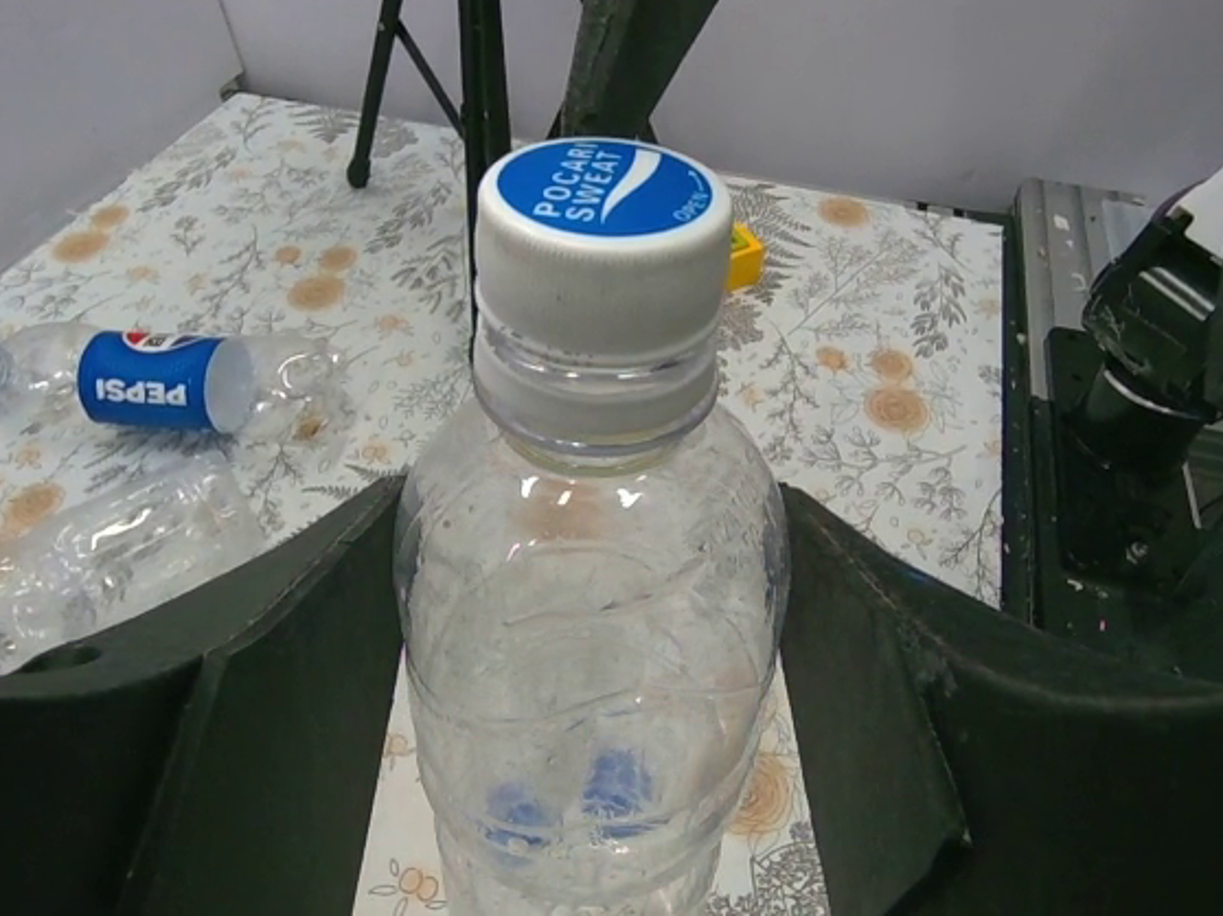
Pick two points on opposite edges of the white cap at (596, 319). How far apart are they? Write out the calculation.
True size ≈ 3.5 cm
Endpoints: (589, 426), (610, 140)
Size in the image = √((610 − 589)² + (426 − 140)²) = 287 px
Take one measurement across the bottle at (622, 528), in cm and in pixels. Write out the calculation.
True size ≈ 5.6 cm
Endpoints: (397, 528), (783, 528)
Size in the image = 783 − 397 = 386 px
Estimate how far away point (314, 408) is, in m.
0.52
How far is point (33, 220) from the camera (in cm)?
66.8
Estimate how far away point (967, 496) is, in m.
0.49
